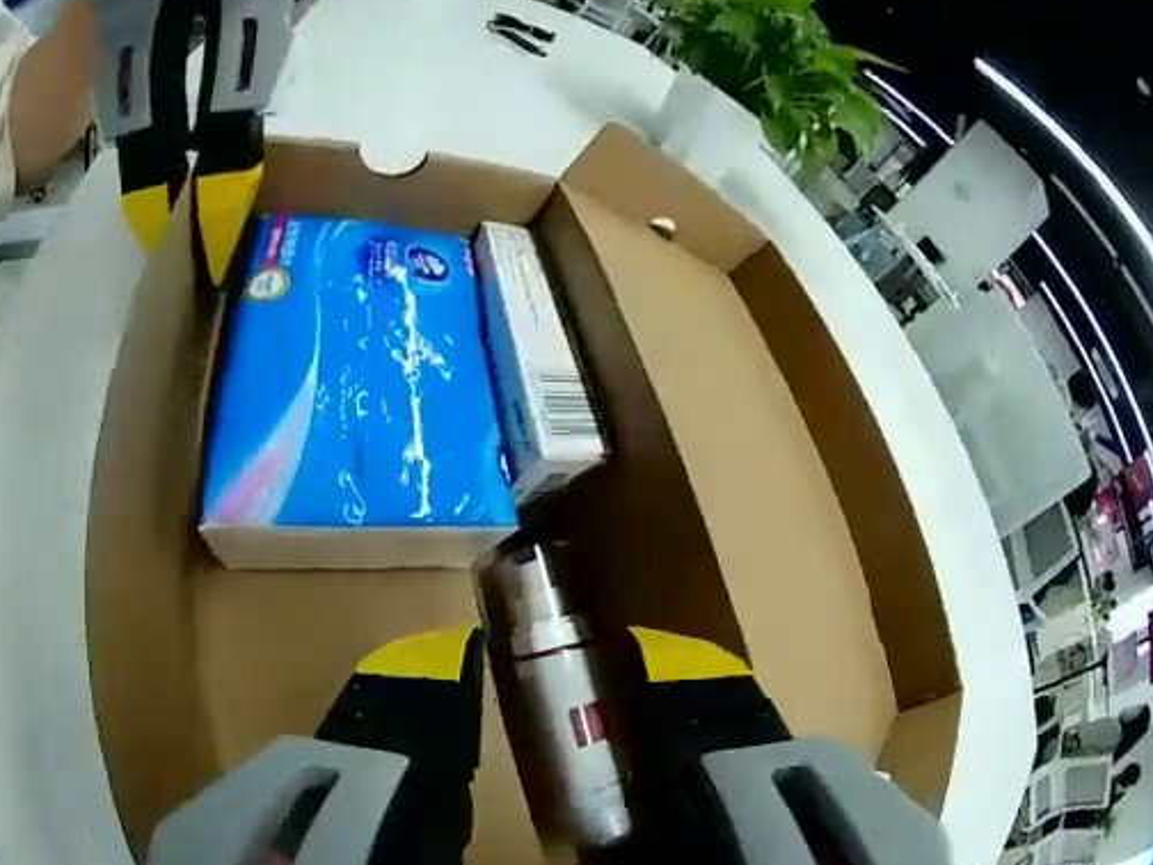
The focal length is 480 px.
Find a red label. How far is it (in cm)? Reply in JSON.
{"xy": [591, 726], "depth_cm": 14.2}
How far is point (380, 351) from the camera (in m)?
0.157
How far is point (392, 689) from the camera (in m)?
0.075
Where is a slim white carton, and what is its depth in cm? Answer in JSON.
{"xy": [538, 353], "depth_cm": 17.6}
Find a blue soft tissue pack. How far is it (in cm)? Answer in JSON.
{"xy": [360, 369], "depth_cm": 15.0}
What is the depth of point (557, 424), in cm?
16.1
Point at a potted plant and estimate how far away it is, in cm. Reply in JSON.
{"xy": [774, 42], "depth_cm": 39.3}
